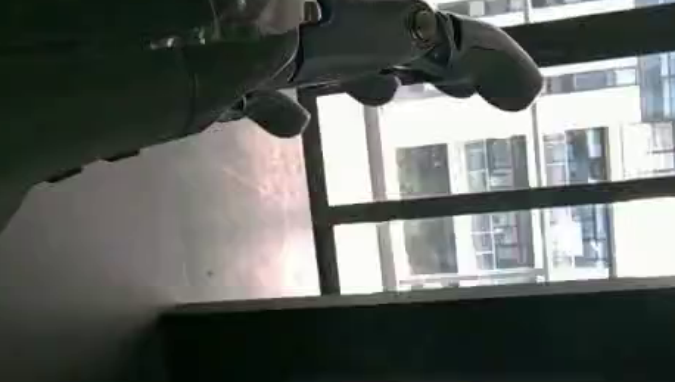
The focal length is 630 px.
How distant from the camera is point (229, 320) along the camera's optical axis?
1.455 ft

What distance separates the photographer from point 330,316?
41.6 cm

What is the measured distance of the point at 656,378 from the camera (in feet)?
1.14

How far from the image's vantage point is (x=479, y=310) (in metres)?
0.38

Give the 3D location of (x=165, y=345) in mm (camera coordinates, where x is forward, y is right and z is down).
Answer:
(464, -125, 114)

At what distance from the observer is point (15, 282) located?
13.42 inches

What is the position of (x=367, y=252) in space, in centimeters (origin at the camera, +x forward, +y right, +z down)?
(214.4, 10.6, 21.4)

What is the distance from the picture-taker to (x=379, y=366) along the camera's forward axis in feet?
1.33

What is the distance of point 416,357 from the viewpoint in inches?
15.58

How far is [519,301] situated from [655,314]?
0.08 meters

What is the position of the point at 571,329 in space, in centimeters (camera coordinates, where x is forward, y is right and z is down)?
(36.3, 14.0, 8.3)

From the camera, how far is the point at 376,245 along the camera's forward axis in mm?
2134

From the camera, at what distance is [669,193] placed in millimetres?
1673
